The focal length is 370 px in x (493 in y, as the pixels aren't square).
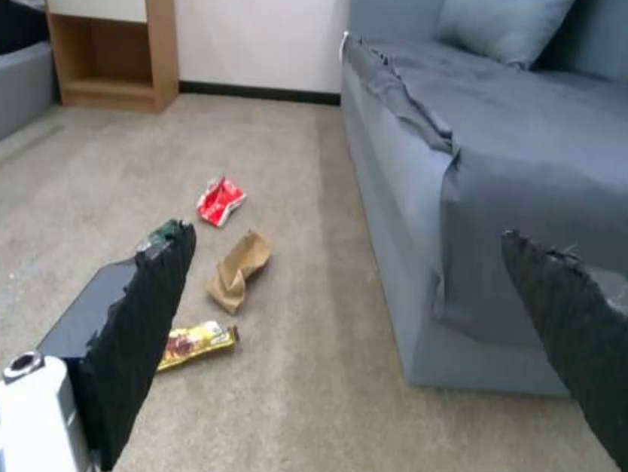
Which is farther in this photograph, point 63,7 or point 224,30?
point 224,30

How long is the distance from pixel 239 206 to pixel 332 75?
3.395ft

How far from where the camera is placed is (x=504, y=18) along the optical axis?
109.5 cm

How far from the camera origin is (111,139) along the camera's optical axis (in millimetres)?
1312

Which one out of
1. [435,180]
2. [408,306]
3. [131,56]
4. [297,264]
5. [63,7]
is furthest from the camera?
[131,56]

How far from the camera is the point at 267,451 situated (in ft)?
1.662

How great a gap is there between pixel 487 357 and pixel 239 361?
1.305ft

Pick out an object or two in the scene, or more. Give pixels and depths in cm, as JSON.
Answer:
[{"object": "tan paper bag", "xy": [239, 270], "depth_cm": 70.5}, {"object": "red-and-white packet", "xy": [219, 200], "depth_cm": 97.9}, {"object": "gold-brown wrapper", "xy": [196, 341], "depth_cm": 62.9}]

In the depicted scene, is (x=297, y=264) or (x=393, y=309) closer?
(x=393, y=309)

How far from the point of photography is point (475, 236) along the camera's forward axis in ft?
1.439

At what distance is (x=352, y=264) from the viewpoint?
860 mm

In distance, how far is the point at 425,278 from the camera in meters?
0.517

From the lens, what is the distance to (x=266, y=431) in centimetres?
52.9

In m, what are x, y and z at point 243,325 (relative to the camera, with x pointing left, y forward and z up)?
(0.131, 0.685, -0.126)

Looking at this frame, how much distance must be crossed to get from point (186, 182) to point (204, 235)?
26.8 cm

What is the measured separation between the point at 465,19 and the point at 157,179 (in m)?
1.131

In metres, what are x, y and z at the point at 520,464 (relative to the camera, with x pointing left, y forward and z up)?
(-0.297, 0.518, -0.247)

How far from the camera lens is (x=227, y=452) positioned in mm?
501
